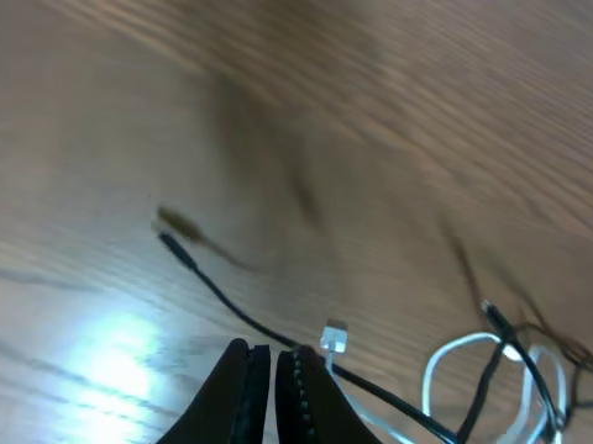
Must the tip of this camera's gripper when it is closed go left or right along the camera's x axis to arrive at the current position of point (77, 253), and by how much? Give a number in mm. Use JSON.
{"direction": "left", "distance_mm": 155}

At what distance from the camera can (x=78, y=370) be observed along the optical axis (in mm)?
289

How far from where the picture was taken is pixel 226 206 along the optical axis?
12.29 inches

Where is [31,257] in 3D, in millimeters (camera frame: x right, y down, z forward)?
(-192, 26, 278)

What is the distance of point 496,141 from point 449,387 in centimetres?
22.7

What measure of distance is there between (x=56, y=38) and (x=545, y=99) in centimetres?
41.6

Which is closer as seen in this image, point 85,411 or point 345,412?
point 345,412

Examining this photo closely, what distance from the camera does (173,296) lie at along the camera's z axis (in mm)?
305

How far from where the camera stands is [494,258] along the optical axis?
37.5 cm

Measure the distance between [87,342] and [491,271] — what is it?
1.137 ft

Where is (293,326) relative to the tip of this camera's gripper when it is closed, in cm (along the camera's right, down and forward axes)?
(0.4, 5.2, 23.5)

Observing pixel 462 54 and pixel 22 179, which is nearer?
pixel 22 179

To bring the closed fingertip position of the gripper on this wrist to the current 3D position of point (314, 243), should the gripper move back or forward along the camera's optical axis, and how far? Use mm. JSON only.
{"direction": "forward", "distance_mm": 236}

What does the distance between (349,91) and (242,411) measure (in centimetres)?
30.5

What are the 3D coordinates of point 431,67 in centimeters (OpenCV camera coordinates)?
(11.6, -13.4, 35.2)

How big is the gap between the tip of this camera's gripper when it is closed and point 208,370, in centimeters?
24.3

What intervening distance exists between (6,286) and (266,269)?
0.190 metres

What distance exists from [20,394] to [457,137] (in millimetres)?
406

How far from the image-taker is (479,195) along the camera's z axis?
368 millimetres

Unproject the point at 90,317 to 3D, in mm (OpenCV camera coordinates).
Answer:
(-154, 72, 290)

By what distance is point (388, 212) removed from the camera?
347mm

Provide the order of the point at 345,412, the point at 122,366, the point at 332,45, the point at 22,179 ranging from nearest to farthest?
the point at 345,412 → the point at 22,179 → the point at 122,366 → the point at 332,45

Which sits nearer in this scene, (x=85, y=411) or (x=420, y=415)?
(x=85, y=411)

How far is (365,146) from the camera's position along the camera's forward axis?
339mm

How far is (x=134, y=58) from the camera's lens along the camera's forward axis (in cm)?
29.1

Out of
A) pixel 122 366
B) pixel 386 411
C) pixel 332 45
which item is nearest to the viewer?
pixel 122 366

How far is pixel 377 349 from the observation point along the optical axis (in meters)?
0.349
